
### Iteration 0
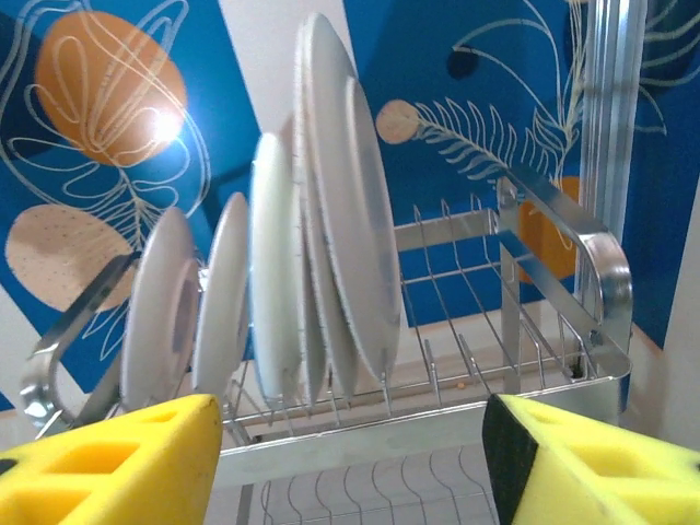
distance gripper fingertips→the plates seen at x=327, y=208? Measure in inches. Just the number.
4.6


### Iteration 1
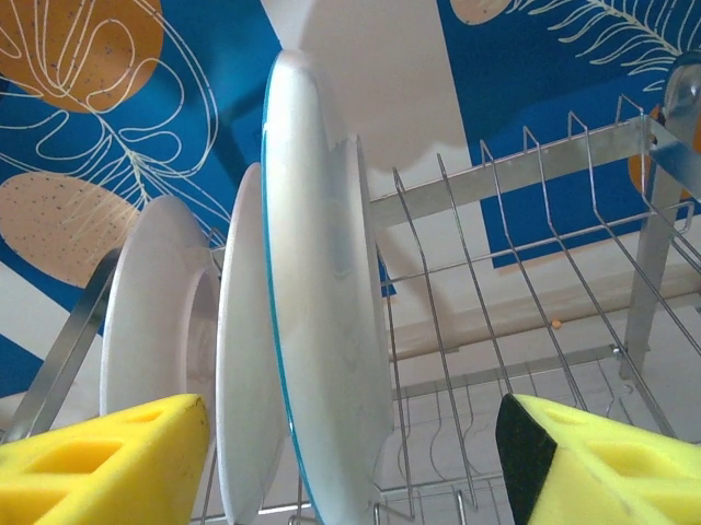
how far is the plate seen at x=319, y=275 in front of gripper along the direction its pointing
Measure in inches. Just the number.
1.1

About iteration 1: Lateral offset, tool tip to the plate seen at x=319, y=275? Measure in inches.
left: 0.4

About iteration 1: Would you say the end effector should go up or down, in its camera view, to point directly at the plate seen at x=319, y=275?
up

